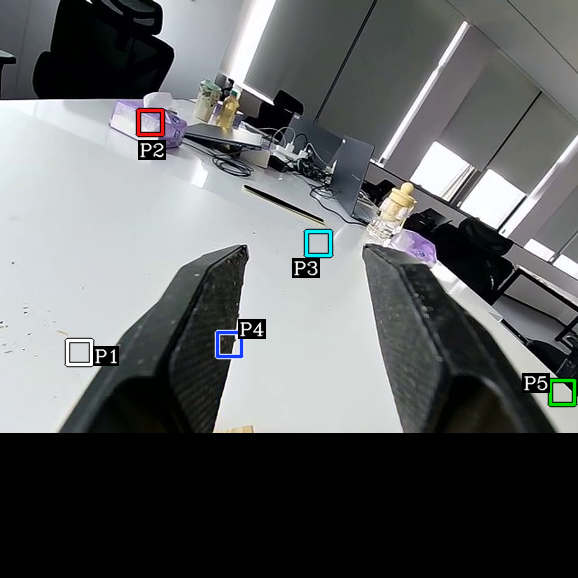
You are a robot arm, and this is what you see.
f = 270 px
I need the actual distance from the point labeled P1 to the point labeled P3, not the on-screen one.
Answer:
422 mm
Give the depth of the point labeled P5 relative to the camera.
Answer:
490 mm
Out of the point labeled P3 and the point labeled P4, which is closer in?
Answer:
the point labeled P4
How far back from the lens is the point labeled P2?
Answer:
533 mm
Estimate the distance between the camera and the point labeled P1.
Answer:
165 mm
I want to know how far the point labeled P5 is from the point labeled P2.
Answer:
925 mm
